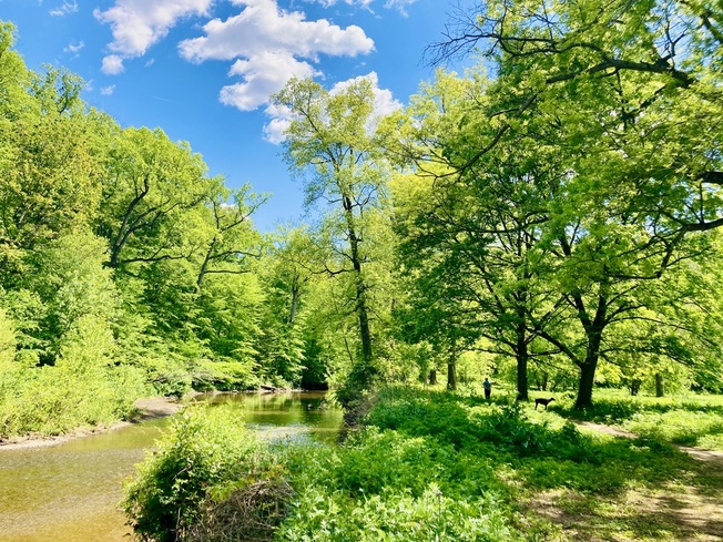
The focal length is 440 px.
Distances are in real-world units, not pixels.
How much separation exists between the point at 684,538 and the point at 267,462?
528 centimetres

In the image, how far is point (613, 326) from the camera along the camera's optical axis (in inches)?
672

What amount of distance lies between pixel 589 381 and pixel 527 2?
12615mm

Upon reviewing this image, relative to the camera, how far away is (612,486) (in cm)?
723

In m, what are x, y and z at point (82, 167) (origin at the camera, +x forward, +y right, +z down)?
(21.77, -13.87, -5.13)

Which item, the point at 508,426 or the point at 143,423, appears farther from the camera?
the point at 143,423

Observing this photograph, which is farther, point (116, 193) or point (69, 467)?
point (116, 193)

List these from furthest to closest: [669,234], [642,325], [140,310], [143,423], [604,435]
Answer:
[140,310] → [143,423] → [642,325] → [604,435] → [669,234]

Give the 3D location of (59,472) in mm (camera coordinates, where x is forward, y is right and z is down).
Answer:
(11539, -7965, 5320)

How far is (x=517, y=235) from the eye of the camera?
701 inches

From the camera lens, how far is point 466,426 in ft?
31.8

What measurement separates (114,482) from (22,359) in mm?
10268

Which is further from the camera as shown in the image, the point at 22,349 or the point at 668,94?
the point at 22,349

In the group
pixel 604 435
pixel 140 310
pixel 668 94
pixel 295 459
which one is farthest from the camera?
pixel 140 310

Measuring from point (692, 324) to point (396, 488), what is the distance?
13.9 metres

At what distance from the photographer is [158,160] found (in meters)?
30.6

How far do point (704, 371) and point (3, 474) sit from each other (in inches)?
824

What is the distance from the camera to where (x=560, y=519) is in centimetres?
575

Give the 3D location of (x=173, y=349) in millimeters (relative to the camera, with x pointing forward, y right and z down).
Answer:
(31812, -13659, 5722)

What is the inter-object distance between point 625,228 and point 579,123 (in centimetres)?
276

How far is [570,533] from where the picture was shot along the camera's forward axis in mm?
5270

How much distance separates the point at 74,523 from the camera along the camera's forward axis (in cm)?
834

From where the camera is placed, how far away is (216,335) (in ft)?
124
